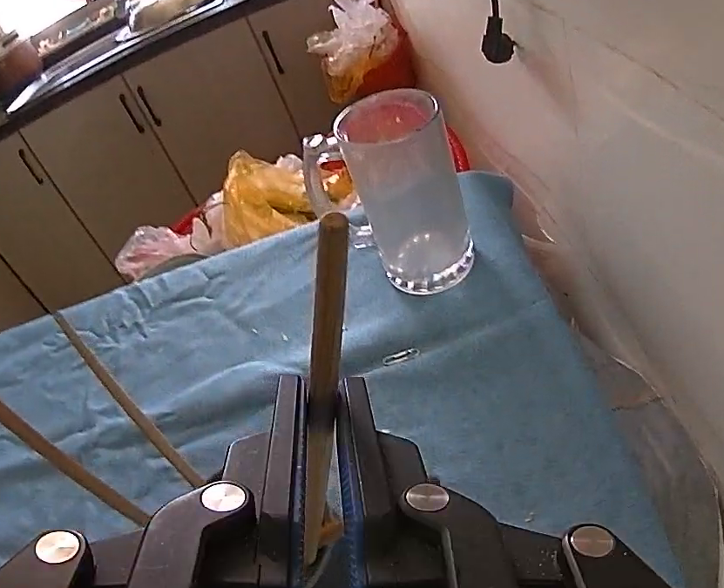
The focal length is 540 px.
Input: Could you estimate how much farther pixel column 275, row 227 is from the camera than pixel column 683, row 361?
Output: approximately 0.387 meters
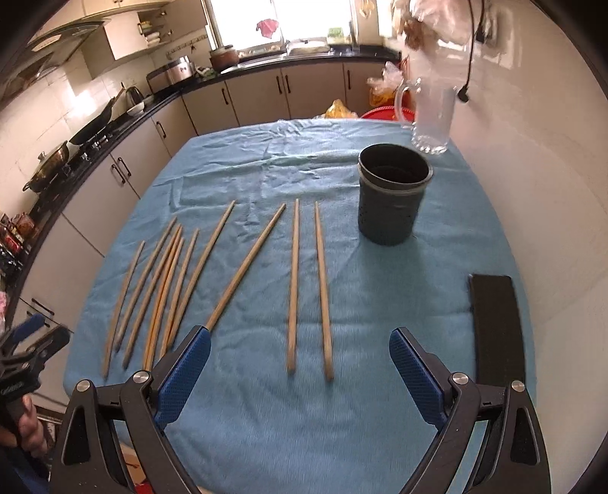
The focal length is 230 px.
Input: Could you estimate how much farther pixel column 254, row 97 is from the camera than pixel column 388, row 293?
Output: approximately 0.962 meters
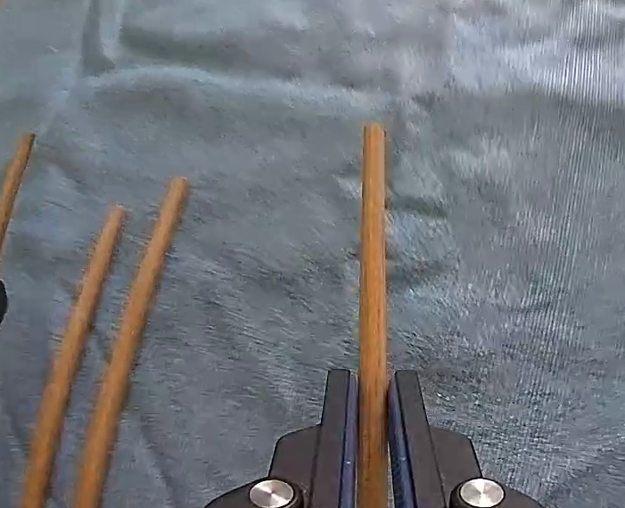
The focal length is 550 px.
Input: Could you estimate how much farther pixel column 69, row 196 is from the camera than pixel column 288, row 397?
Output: approximately 0.052 meters
